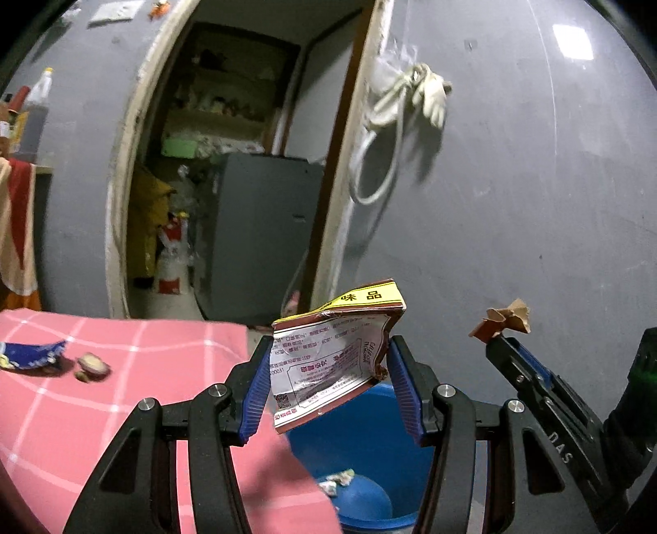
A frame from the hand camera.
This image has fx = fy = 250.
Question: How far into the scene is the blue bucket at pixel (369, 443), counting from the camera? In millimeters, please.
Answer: About 412 millimetres.

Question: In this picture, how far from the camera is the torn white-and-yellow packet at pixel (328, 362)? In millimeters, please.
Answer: That's 109 millimetres.

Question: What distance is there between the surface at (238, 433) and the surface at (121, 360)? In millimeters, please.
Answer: Somewhere around 268 millimetres.

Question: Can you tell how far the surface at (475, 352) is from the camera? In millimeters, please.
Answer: 562 millimetres from the camera.

